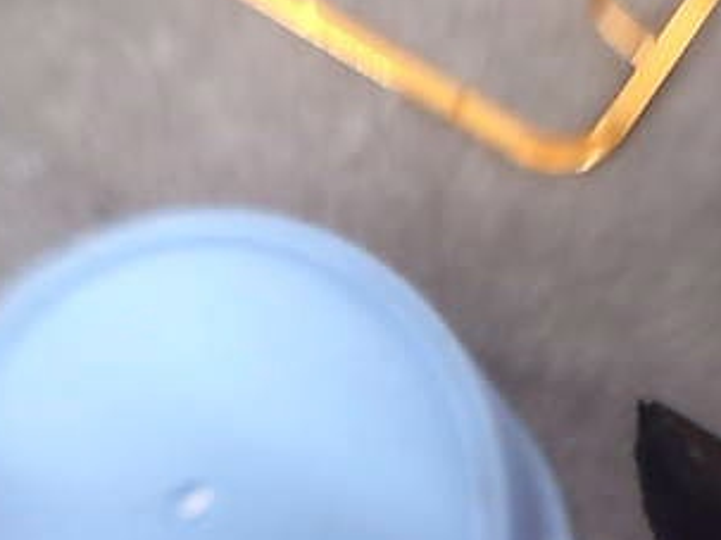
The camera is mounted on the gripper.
point (586, 310) depth from viewpoint (inches): 8
point (286, 255) depth from viewpoint (inches): 4
point (707, 255) depth from viewpoint (inches): 8
